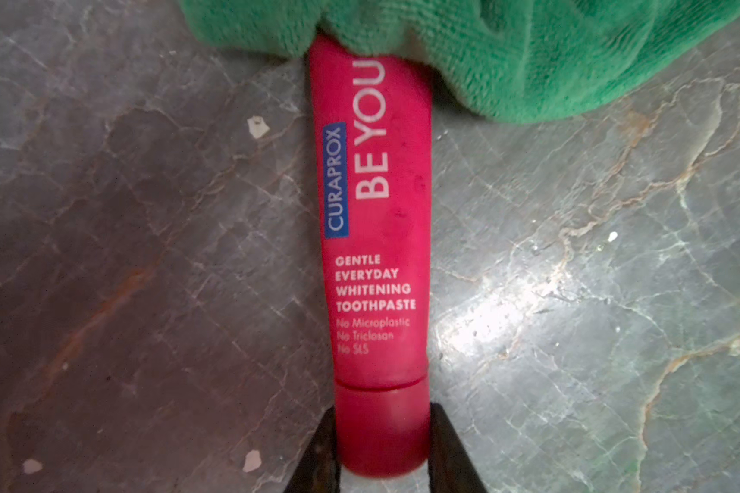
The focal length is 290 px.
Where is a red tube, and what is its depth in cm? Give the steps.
Location: (375, 223)
Opposite edges: (368, 58), (397, 476)
Apparent size = √((397 − 368)² + (476 − 58)²) = 419 px
True size ≈ 10.9 cm
Distance from the camera = focal length × true size ÷ apparent size = 290 × 10.9 ÷ 419 = 7.5 cm
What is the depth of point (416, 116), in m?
0.09
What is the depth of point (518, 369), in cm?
11.3
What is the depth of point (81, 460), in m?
0.11
